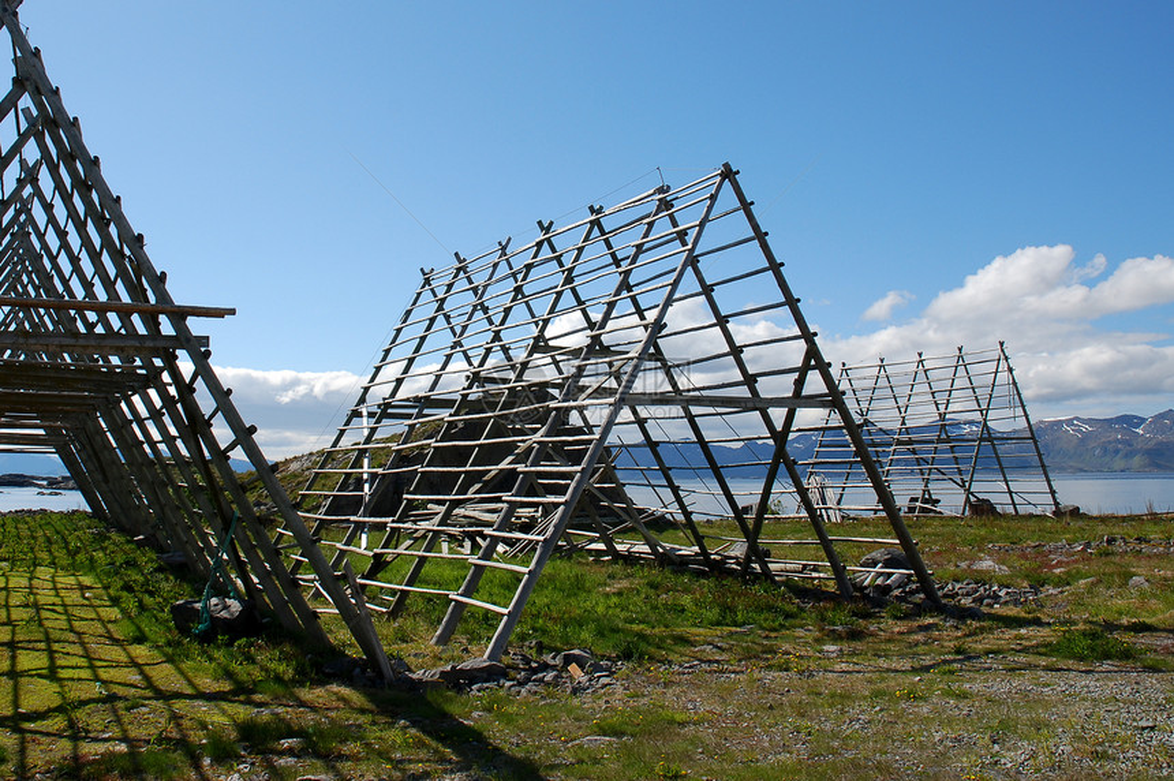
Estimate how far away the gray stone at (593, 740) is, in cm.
532.2
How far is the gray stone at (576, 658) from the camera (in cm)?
734.0
